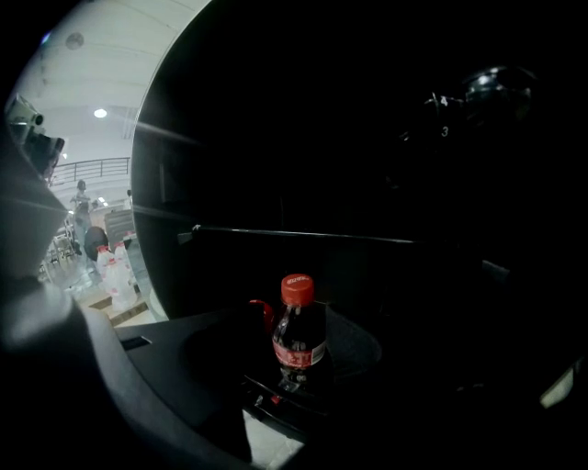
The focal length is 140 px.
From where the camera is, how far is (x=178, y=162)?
14.5 centimetres

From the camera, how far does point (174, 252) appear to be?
0.156 metres

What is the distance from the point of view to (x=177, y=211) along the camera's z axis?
15.6cm

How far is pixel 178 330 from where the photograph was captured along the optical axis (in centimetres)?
4.4

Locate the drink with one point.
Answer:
(299,336)

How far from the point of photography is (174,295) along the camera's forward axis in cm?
15.6

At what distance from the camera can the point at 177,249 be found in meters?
0.160

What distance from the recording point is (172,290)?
0.506ft

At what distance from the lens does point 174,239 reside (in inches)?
6.12
